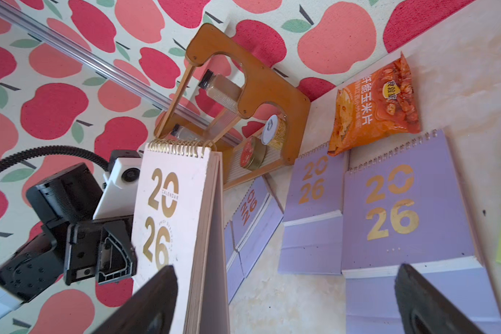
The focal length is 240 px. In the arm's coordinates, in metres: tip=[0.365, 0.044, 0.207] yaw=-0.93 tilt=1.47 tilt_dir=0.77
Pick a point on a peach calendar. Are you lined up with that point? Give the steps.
Peach calendar: pixel (175, 208)
Going straight down, the gripper lands: below the picture
Error right in the picture ≈ -0.103 m
Error up in the picture ≈ 0.082 m
Picture right, in the arm's axes = (cos(yaw), sin(yaw)) = (cos(-0.93), sin(-0.93)) = (0.598, -0.802)
Picture up, in the arm's axes = (-sin(yaw), cos(yaw)) = (0.802, 0.598)
Move = error right * picture right + error up * picture up = -0.103 * (0.598, -0.802) + 0.082 * (0.802, 0.598) = (0.004, 0.132) m
Goal = tip + move = (0.365, 0.044) + (0.004, 0.132) = (0.369, 0.176) m
Distance to move = sqrt(0.004^2 + 0.132^2) = 0.132 m
Lined up (within 0.02 m)? 0.132 >= 0.02, so no
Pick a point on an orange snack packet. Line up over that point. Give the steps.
Orange snack packet: pixel (375, 106)
Going straight down, the gripper lands: below the picture
Error right in the picture ≈ 0.022 m
Error up in the picture ≈ 0.268 m
Picture right, in the arm's axes = (cos(yaw), sin(yaw)) = (cos(-0.93), sin(-0.93)) = (0.598, -0.802)
Picture up, in the arm's axes = (-sin(yaw), cos(yaw)) = (0.802, 0.598)
Move = error right * picture right + error up * picture up = 0.022 * (0.598, -0.802) + 0.268 * (0.802, 0.598) = (0.228, 0.143) m
Goal = tip + move = (0.365, 0.044) + (0.228, 0.143) = (0.593, 0.187) m
Distance to move = sqrt(0.228^2 + 0.143^2) = 0.269 m
Already lined up (within 0.02 m)? 0.269 >= 0.02, so no
